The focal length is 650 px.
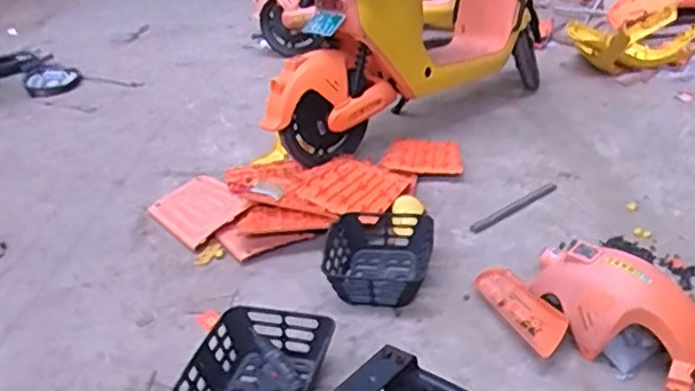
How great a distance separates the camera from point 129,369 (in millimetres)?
1605

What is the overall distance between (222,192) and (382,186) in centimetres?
56.7

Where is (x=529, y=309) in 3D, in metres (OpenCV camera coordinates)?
(0.476, 0.297, 1.706)

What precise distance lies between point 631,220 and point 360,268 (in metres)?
0.92

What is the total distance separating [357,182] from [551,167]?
31.27 inches

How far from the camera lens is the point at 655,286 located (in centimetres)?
143.9

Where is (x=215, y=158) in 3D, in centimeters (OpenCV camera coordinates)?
(-57.4, -16.2, 284.1)

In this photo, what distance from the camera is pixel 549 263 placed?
1.69m

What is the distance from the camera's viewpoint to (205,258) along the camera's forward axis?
6.602 ft

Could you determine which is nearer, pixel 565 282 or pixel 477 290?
pixel 565 282

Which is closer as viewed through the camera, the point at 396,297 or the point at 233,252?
the point at 396,297

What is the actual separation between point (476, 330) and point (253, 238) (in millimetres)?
784

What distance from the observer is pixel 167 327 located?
5.881 feet

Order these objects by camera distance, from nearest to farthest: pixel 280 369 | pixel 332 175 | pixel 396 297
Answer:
pixel 280 369
pixel 396 297
pixel 332 175

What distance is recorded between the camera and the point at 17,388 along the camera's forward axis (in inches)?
60.27

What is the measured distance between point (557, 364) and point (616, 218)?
31.24 inches

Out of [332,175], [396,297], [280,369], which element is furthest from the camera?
[332,175]

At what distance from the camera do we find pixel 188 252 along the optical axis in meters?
2.08

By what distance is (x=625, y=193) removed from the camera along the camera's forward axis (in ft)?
7.51

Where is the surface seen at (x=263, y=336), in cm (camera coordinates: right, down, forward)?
(-20.5, 34.4, 159.0)

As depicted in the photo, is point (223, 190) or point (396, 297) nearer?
point (396, 297)

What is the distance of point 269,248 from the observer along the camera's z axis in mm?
2071

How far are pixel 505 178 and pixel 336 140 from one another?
67.7 cm
